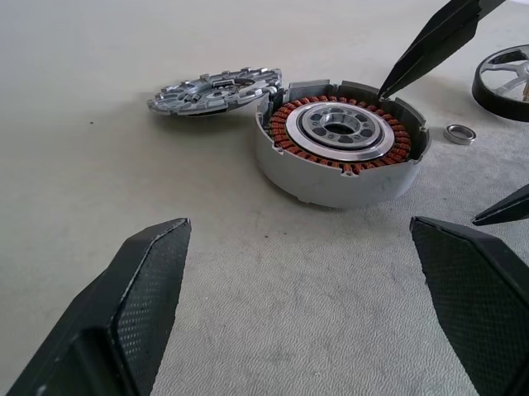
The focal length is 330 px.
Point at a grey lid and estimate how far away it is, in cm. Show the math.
Pixel: (221, 92)
Edge pixels: (148, 105), (280, 80)
Size in pixels = sqrt((280 - 148)**2 + (105 - 80)**2) = 134 px
True size ~ 9.7 cm
Distance = focal length * true size / size in pixels = 330 * 9.7 / 134 = 23.9 cm
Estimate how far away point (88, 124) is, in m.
0.222
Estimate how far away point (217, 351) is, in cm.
13.1
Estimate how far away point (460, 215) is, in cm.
18.7
